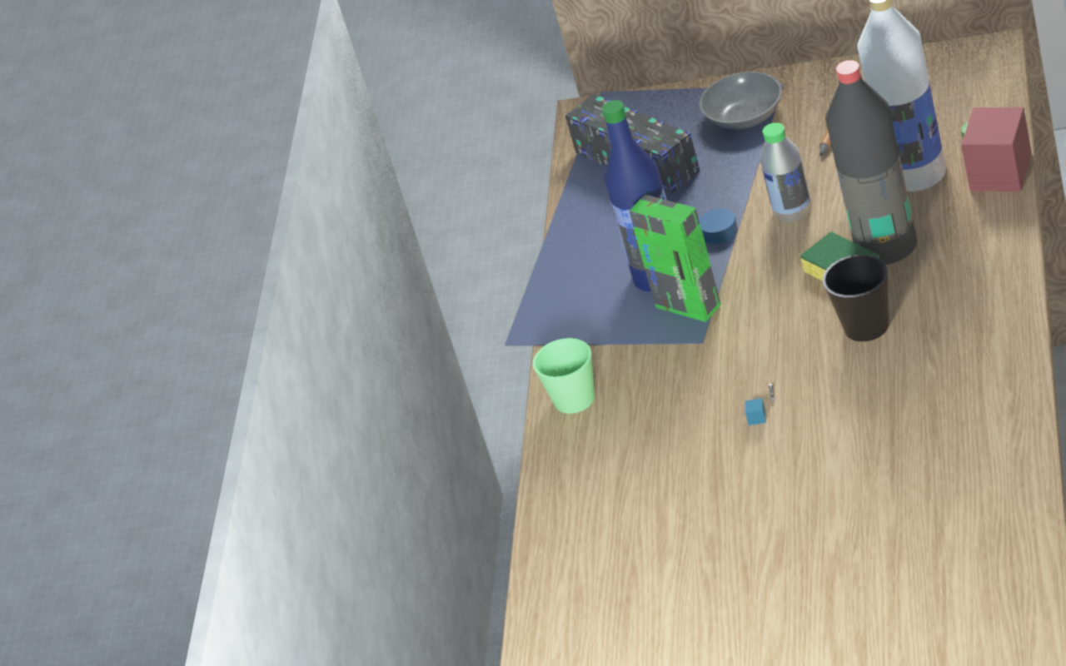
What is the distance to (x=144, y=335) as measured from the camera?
19.911ft

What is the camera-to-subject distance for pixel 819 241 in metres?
4.445

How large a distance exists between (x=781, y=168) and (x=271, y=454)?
33.68 inches

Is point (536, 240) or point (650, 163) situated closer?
point (650, 163)

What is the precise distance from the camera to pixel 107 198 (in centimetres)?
644.8

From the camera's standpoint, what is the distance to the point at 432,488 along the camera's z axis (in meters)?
4.996

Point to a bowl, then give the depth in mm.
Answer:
[741, 100], 4785 mm

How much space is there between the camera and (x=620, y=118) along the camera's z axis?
14.218 feet

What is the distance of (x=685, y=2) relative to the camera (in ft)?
16.486

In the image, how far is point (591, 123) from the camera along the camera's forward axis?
185.58 inches

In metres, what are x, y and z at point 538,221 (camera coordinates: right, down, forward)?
(0.010, -0.213, 6.049)

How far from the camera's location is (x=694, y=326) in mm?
4417

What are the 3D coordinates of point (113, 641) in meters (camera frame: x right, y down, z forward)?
(-0.716, 0.527, 5.434)

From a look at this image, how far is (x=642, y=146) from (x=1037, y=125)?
822mm

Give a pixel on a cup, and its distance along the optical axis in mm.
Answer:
(566,374), 4371 mm

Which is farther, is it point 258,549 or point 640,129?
point 640,129

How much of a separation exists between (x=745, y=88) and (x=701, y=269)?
50.5 cm

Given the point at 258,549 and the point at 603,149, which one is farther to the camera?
the point at 603,149

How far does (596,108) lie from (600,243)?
0.242m
